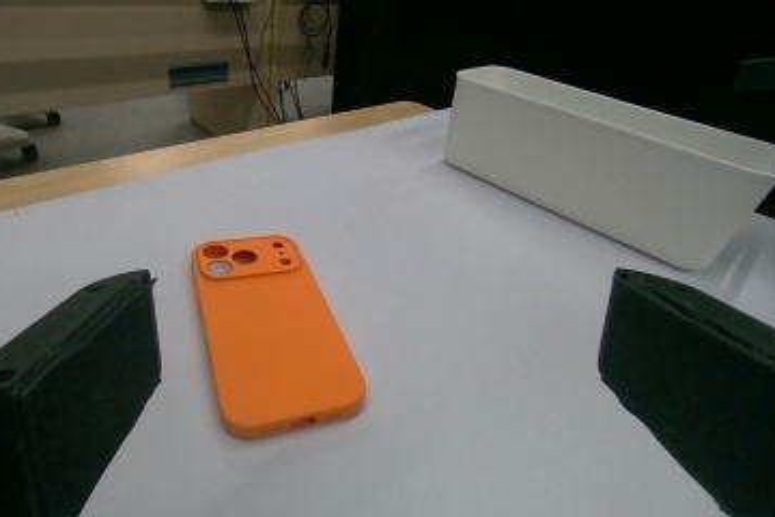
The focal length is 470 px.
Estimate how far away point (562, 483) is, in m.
0.22
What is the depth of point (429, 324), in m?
0.30
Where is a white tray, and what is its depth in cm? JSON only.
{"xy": [657, 177], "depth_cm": 37.3}
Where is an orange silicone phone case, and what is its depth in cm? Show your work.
Pixel: (287, 371)
Edge pixels: (206, 345), (335, 319)
Span in pixels = sqrt((335 - 206)**2 + (345 - 319)**2) = 132 px
Physical span ~ 7.5 cm
Distance from the camera = focal length * physical span / span in pixels = 470 * 7.5 / 132 = 26.7 cm
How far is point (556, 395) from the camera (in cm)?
26.5
